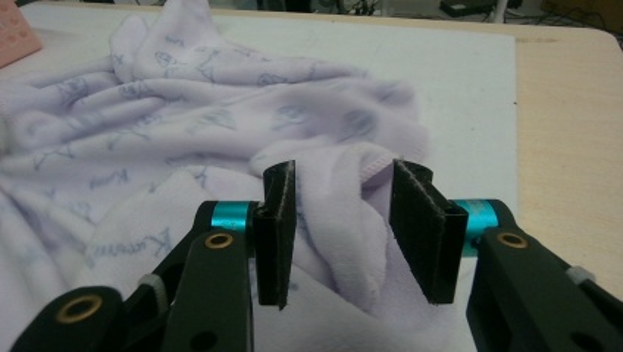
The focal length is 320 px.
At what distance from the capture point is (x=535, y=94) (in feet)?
0.92

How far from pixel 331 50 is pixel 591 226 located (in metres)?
0.26

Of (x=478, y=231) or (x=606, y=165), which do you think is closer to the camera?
(x=478, y=231)

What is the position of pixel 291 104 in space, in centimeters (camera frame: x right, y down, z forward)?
(-1.4, -5.1, 22.9)

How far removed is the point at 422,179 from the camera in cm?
9.0

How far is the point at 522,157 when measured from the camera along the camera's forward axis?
0.756 ft

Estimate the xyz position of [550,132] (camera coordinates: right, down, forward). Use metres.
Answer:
(0.185, -0.033, 0.246)

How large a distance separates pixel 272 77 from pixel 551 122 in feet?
0.76

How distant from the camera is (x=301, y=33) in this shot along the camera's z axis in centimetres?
37.3

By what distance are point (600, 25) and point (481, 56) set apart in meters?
1.98

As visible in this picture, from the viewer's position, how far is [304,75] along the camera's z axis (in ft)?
0.89

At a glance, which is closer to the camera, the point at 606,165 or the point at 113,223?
the point at 113,223

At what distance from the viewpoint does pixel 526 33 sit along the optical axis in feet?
1.19

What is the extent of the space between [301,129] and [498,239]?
160 mm

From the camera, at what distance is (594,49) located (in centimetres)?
32.5

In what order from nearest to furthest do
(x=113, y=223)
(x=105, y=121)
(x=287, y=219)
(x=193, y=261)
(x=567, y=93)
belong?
1. (x=193, y=261)
2. (x=287, y=219)
3. (x=113, y=223)
4. (x=105, y=121)
5. (x=567, y=93)

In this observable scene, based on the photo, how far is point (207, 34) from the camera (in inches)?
13.70
